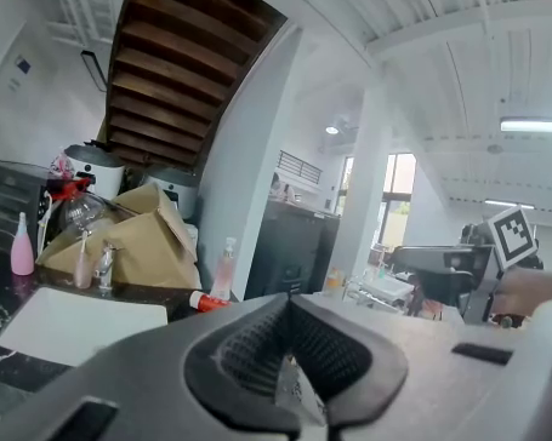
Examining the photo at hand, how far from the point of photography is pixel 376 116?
1.399 m

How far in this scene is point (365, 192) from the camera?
4.555 feet

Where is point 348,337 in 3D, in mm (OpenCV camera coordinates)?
(29, 48, 64)

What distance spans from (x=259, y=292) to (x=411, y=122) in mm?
2897

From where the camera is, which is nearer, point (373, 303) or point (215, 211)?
point (373, 303)

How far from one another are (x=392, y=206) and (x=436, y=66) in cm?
396.2

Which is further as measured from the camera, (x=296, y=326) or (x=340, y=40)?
(x=340, y=40)

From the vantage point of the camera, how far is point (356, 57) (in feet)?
3.825

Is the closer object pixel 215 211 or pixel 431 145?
pixel 215 211

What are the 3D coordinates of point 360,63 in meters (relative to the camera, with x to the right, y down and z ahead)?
(0.758, -1.431, 1.217)

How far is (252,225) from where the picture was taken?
1084mm

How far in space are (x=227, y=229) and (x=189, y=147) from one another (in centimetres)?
160.6

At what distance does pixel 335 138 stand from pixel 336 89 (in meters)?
0.740

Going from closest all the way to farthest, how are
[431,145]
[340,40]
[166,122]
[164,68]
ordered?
[340,40]
[164,68]
[166,122]
[431,145]

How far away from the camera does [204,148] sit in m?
2.641

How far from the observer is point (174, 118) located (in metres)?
1.843

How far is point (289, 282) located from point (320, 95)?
7.016ft

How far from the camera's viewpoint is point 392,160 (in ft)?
13.556

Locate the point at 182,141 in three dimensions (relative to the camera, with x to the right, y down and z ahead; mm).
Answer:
(-1249, -1031, 2156)

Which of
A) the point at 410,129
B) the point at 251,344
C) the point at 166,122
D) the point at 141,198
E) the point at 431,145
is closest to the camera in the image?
the point at 251,344

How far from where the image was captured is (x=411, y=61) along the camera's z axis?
1.154 metres

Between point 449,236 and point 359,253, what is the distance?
15.977 ft

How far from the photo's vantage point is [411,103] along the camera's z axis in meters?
1.724
